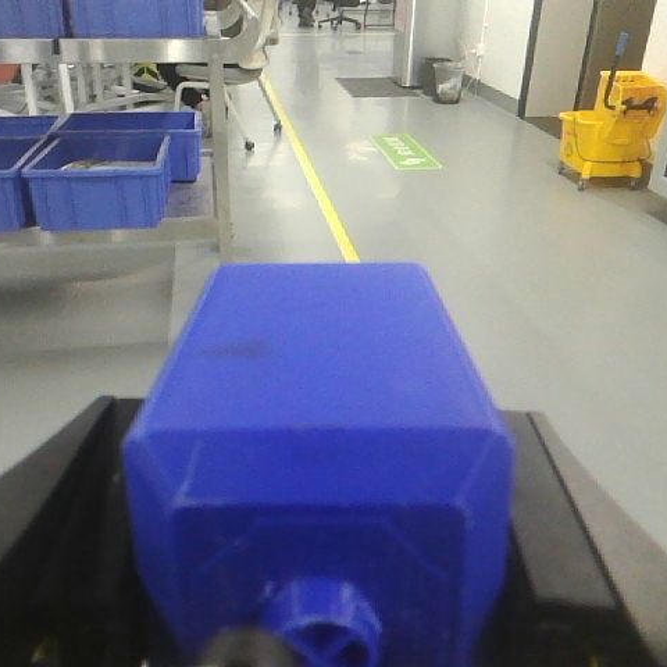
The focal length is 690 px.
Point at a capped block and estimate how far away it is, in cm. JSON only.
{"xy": [316, 377], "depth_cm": 8.9}
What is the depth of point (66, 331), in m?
2.141
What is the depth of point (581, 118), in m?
3.297
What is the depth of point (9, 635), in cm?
7.2
